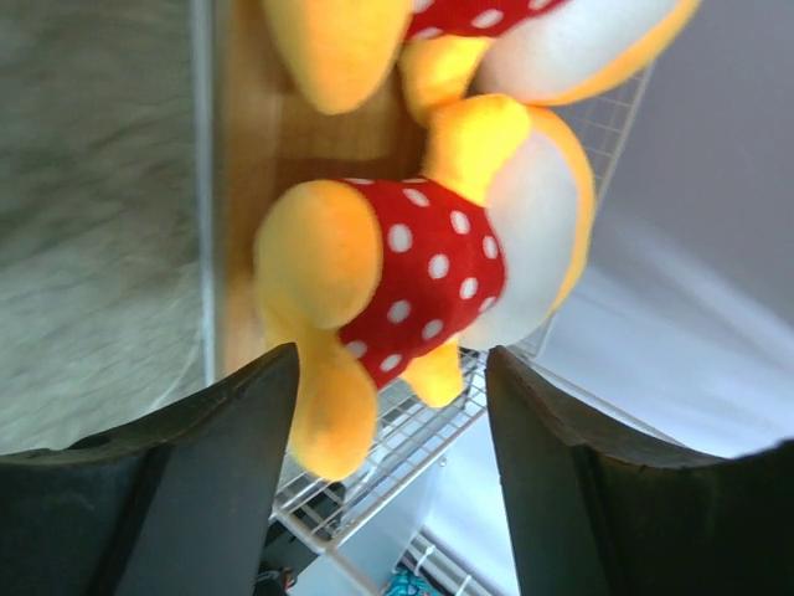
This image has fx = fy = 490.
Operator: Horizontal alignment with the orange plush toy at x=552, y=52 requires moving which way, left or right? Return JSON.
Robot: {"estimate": "right"}
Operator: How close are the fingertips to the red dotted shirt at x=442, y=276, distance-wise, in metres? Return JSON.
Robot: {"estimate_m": 0.035}
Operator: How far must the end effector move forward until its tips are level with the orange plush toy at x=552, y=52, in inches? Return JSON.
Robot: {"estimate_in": 4.0}
